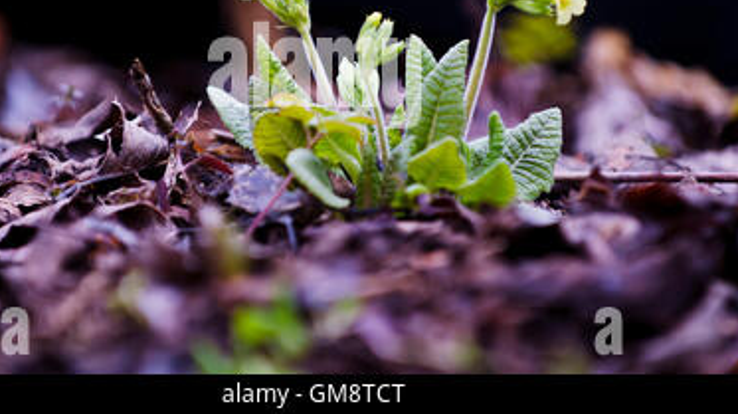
Figure out the length of the small green sprout near <422, 107>. Use millimetres.
=> 122
distance camera the flower stem near <479, 68>
Use millimetres.
=> 424
How far is the small green sprout near <422, 107> from the green leaf near <442, 100> in millimetres?
=> 8
